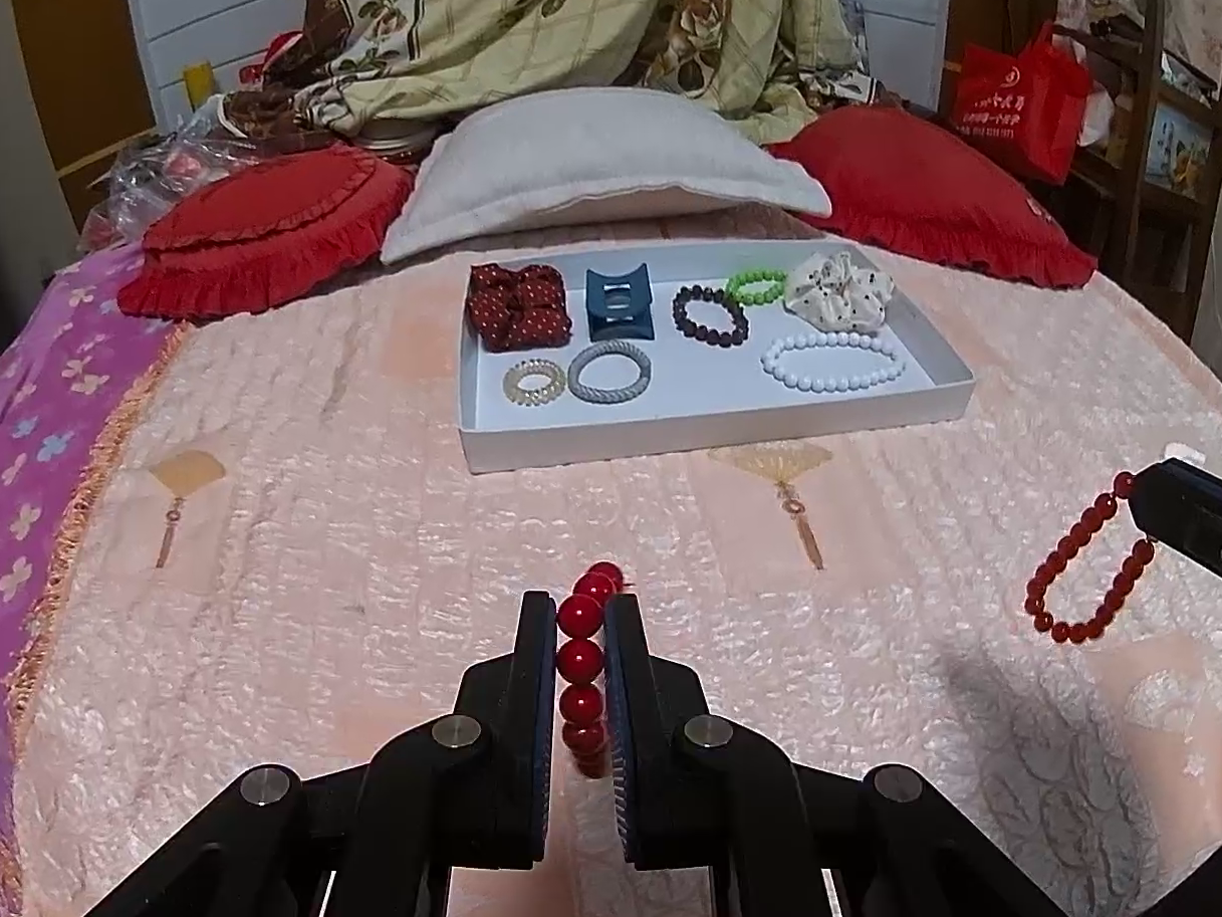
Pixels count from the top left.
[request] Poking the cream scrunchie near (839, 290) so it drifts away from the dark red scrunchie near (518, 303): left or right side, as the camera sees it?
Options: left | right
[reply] left
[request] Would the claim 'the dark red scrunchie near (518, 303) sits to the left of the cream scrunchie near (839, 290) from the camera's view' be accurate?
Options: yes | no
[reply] yes
